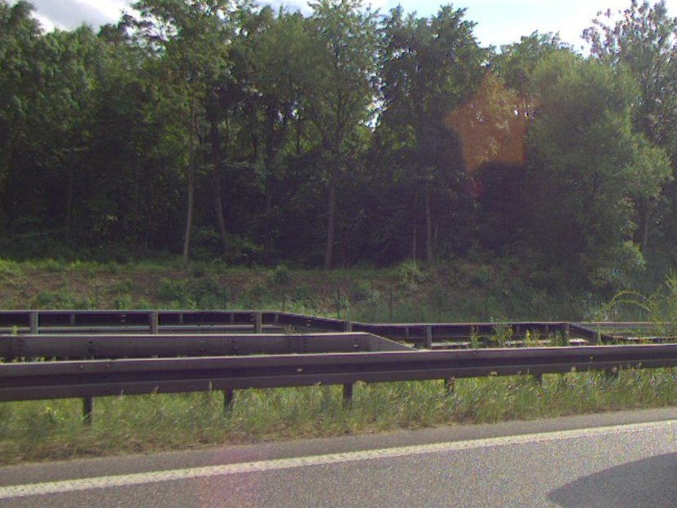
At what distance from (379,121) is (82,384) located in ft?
141

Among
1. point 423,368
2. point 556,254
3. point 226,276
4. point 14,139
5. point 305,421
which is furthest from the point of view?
point 14,139

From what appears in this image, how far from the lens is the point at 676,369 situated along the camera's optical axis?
648 centimetres

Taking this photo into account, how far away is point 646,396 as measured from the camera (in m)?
6.79

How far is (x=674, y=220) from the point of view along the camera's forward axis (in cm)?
662

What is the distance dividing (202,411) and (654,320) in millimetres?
4215

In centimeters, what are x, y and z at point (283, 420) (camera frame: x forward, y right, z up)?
(781, -52, -156)

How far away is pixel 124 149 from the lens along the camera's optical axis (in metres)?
52.2

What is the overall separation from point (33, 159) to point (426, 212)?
1224 inches

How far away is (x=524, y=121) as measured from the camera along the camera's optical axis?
50.8 metres

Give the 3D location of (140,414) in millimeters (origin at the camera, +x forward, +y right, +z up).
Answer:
(7455, -1797, -1414)

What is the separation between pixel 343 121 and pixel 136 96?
12.8m

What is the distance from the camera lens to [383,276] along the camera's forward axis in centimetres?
4154

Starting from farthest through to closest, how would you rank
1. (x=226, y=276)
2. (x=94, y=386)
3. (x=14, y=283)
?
(x=226, y=276)
(x=14, y=283)
(x=94, y=386)

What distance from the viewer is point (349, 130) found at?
2063 inches

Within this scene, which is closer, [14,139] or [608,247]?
[608,247]

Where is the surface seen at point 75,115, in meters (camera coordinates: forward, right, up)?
(55.33, -17.45, 8.86)

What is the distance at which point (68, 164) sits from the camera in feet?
168

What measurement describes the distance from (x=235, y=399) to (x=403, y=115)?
5103 cm

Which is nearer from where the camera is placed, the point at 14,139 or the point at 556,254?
the point at 556,254

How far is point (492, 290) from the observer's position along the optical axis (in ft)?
138

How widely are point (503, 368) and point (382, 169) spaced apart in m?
38.3
